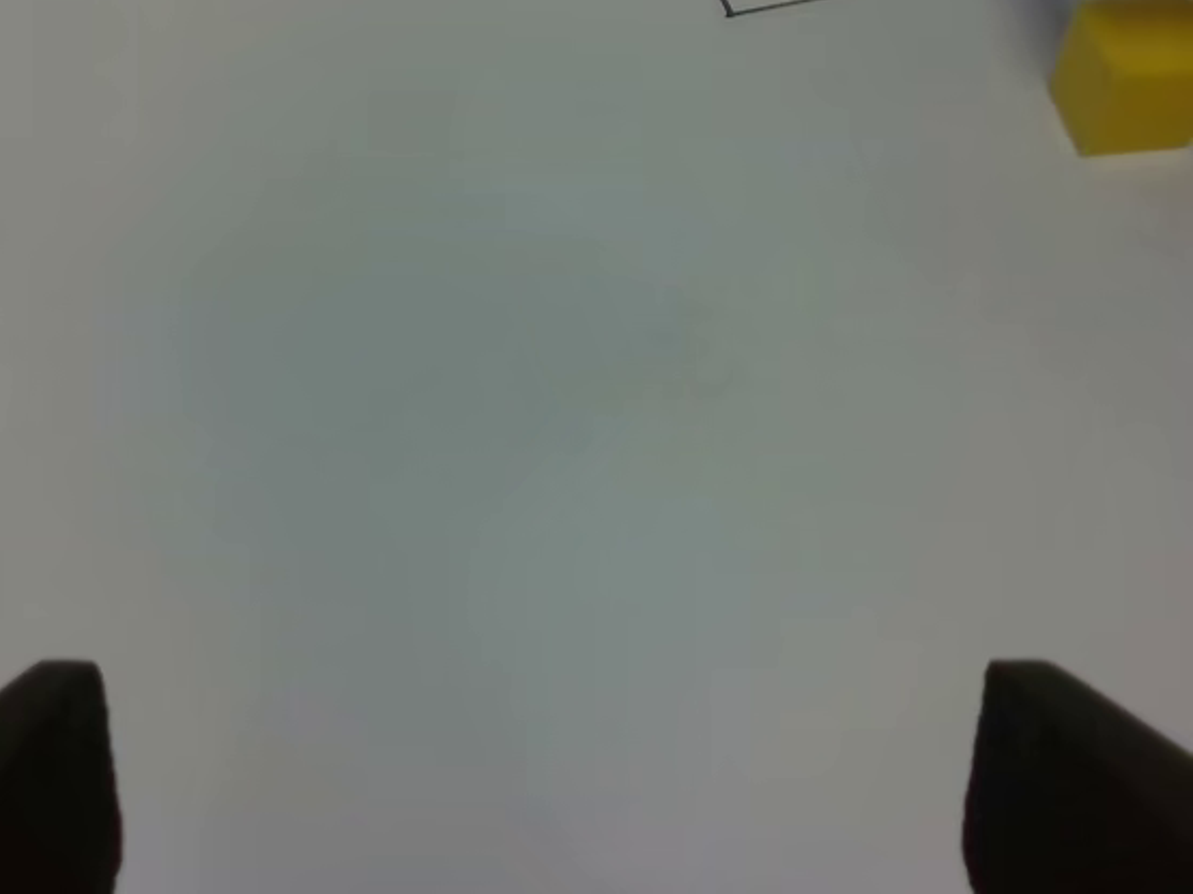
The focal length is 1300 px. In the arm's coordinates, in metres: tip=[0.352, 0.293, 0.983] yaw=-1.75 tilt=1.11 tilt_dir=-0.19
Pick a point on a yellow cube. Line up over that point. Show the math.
Yellow cube: pixel (1131, 71)
Going straight down, the gripper lands: below the image
Gap right in the image ≈ 0.221 m
Gap up in the image ≈ 0.328 m
Image right, in the arm's axes = (cos(yaw), sin(yaw)) = (cos(-1.75), sin(-1.75)) = (-0.178, -0.984)
Image up, in the arm's axes = (-sin(yaw), cos(yaw)) = (0.984, -0.178)
Move = gap right × image right + gap up × image up = 0.221 × (-0.178, -0.984) + 0.328 × (0.984, -0.178) = (0.283, -0.276) m
Target = tip + move = (0.352, 0.293) + (0.283, -0.276) = (0.635, 0.017) m
Length of the move = √(0.283² + (-0.276)²) = 0.395 m
Lined up before moving (within 0.02 m)? 0.395 ≥ 0.02, so no
